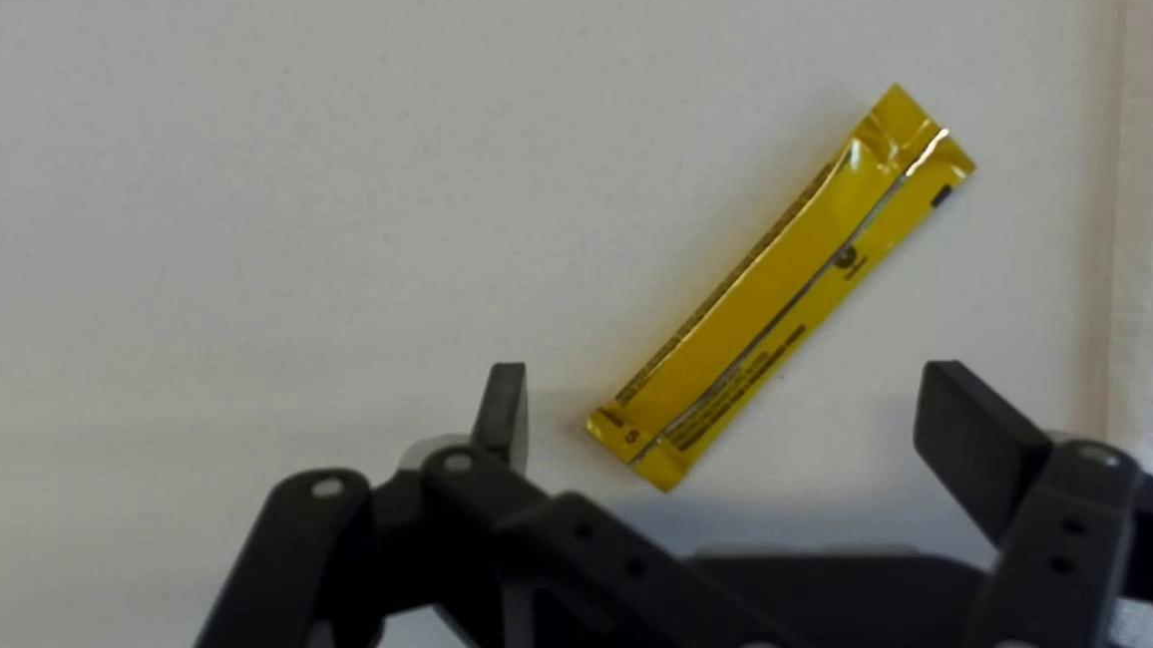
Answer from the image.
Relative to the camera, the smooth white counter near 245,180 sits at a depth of 6.4 inches.
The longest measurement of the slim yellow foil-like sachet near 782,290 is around 4.2 inches.
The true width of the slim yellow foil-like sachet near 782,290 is 1.0 inches.
